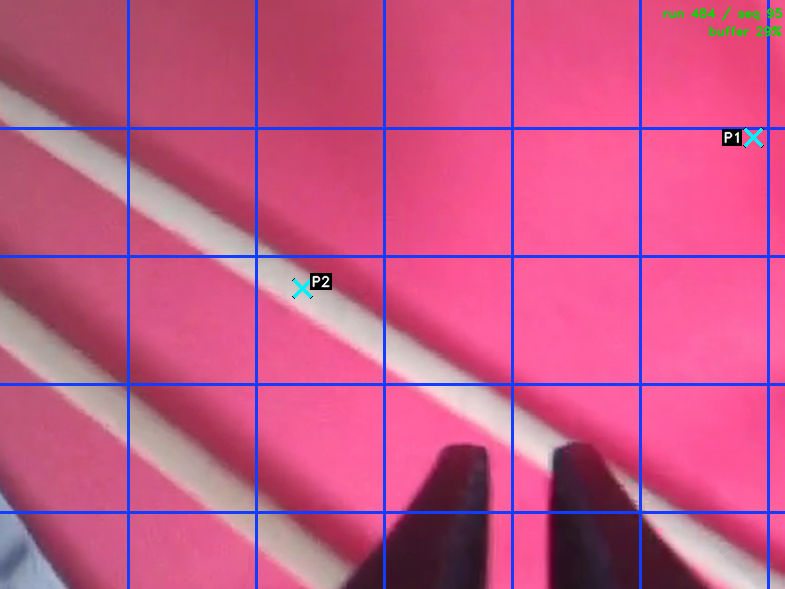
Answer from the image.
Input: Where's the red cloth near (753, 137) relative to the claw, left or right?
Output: right
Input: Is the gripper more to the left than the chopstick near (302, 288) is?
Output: nope
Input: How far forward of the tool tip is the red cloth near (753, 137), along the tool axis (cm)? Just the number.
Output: 7.8
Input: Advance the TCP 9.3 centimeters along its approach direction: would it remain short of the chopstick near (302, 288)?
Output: nope
